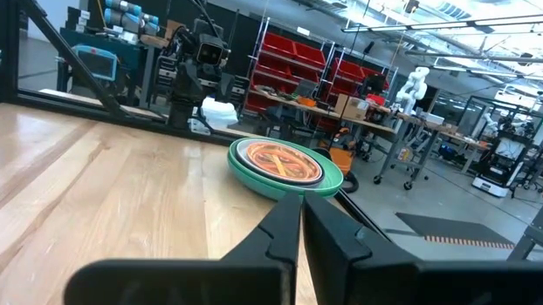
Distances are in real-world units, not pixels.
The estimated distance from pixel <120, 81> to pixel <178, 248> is 2.49 m.
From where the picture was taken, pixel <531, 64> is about 4.44 m away.
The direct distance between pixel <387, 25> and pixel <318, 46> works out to 1.46 m.
